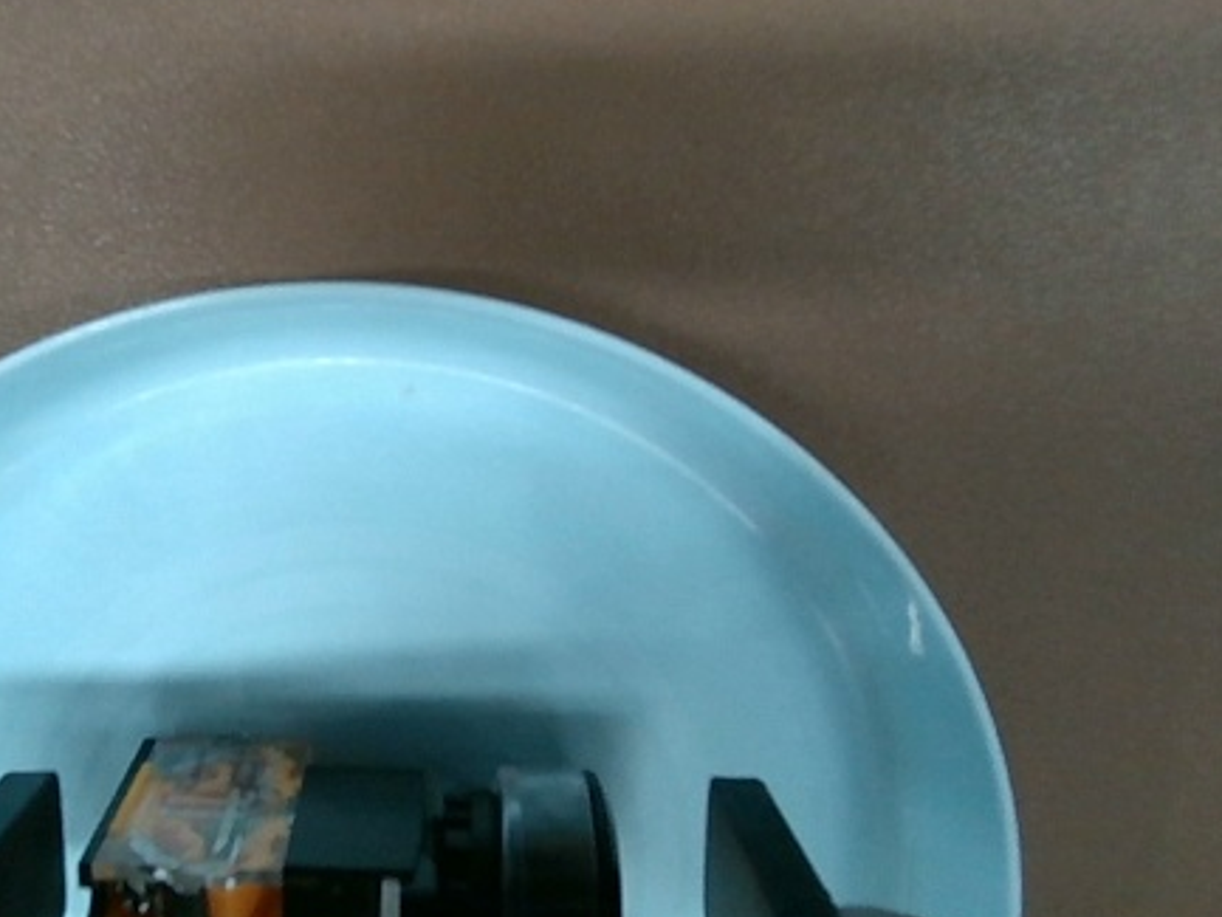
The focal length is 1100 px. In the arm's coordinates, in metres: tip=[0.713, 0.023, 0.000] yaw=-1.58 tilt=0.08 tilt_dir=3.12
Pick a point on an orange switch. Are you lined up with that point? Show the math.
Orange switch: pixel (345, 909)
Going straight down, the gripper lands at: (383, 837)
Offset right in the image ≈ -0.003 m
Offset up in the image ≈ 0.009 m (as if seen from straight overhead; perspective puts the point's pixel below the landing spot)
Image right, in the arm's axes = (cos(yaw), sin(yaw)) = (cos(-1.58), sin(-1.58)) = (-0.009, -1.000)
Image up, in the arm's axes = (-sin(yaw), cos(yaw)) = (1.000, -0.009)
Move = offset right · image right + offset up · image up = -0.003 · (-0.009, -1.000) + 0.009 · (1.000, -0.009) = (0.009, 0.003) m
Target = tip + move = (0.713, 0.023) + (0.009, 0.003) = (0.722, 0.026) m
Distance to move = √(0.009² + 0.003²) = 0.009 m
Lined up (within 0.02 m)? 0.009 < 0.02, so yes
